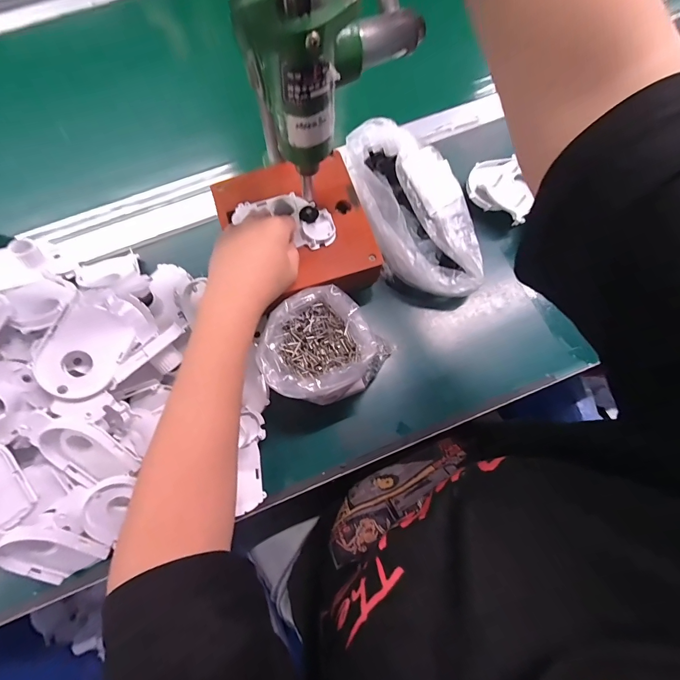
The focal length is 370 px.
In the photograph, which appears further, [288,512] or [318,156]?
[288,512]

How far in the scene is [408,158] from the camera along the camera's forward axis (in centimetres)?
46.6

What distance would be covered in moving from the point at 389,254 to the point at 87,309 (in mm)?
317

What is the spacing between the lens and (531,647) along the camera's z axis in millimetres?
184

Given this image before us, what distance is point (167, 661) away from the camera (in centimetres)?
20.3

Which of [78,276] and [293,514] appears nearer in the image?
[78,276]

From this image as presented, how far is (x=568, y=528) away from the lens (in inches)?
8.00

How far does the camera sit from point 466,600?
0.213 meters

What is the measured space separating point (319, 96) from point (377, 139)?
245mm

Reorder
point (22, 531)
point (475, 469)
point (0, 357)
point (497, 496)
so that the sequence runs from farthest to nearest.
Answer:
point (0, 357), point (22, 531), point (475, 469), point (497, 496)

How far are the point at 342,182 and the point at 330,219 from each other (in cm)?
5.3

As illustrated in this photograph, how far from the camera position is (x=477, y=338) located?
1.384 feet

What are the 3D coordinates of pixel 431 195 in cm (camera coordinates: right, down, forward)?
(11.0, -17.6, 45.9)

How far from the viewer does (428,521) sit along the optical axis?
257 millimetres

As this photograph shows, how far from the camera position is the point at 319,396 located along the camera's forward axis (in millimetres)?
338

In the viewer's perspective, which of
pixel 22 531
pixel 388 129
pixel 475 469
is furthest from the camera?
pixel 388 129

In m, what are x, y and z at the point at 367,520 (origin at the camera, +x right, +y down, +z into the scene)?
(0.026, 0.177, 0.362)

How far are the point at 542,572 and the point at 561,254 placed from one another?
183mm

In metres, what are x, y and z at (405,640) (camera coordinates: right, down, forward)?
(0.037, 0.172, 0.210)

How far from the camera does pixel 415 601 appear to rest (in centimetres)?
22.5

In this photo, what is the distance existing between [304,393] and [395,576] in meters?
0.153

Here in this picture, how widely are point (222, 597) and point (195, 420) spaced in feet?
0.378
